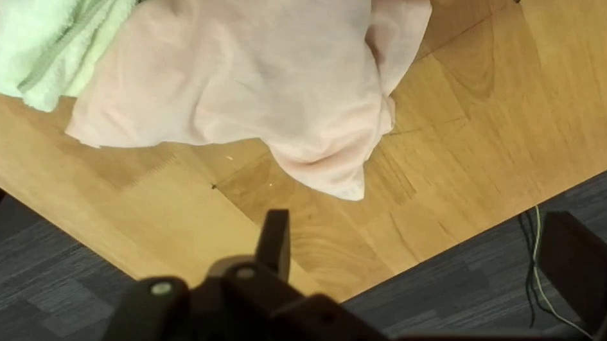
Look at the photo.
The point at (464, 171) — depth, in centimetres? 45.8 cm
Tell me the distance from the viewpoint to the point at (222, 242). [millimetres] 492 mm
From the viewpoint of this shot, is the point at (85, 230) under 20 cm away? Nope
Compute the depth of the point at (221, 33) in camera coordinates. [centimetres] 30.4 cm
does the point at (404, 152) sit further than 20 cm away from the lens Yep
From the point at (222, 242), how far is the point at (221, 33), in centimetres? 25.0 cm
